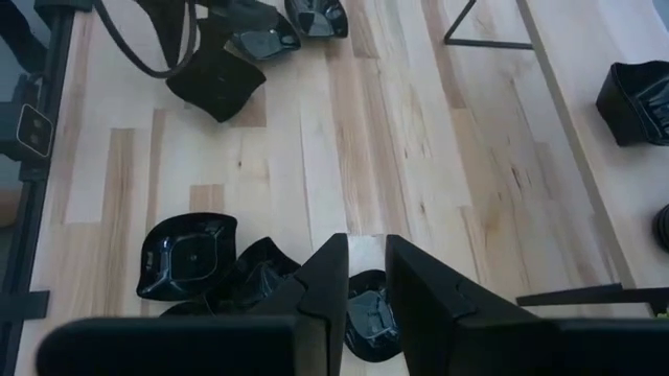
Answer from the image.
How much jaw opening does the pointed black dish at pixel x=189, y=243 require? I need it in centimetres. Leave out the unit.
8.8
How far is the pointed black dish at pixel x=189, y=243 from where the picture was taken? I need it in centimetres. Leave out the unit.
34.1
